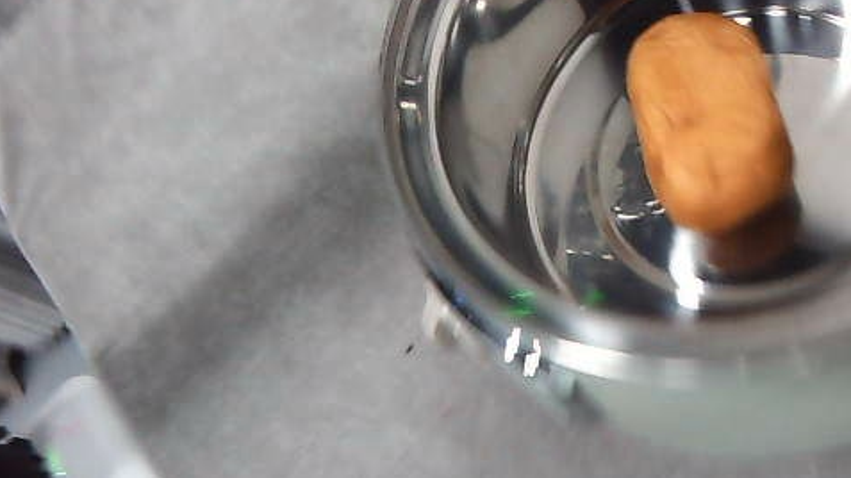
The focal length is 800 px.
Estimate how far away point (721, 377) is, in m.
0.217
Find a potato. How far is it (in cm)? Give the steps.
Position in the image: (710, 120)
Opposite edges: (677, 15), (738, 228)
Span in the image = √((738 − 677)² + (228 − 15)²) = 222 px
Actual span ≈ 8.4 cm
Distance = focal length × actual span / span in the image = 800 × 8.4 / 222 = 30.3 cm
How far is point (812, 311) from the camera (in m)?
0.215
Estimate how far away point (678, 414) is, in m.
0.245
